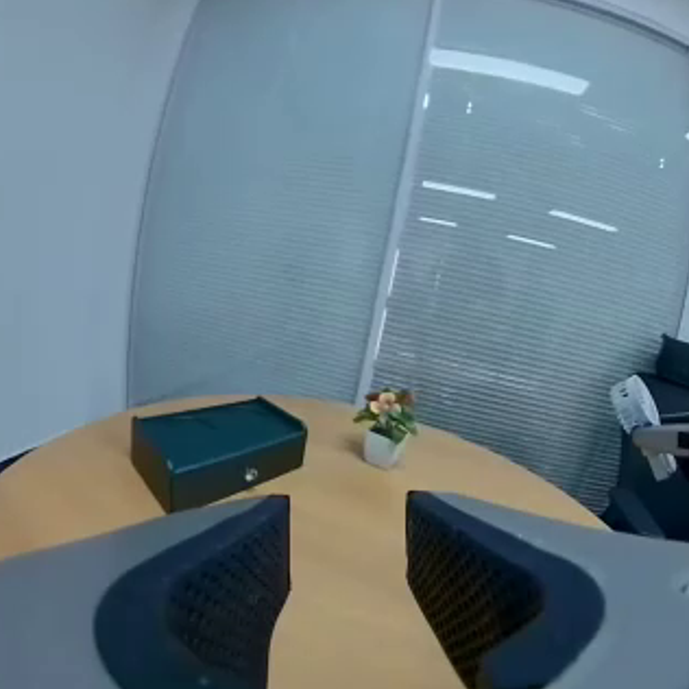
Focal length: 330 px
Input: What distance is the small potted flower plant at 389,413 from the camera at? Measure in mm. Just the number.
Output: 587
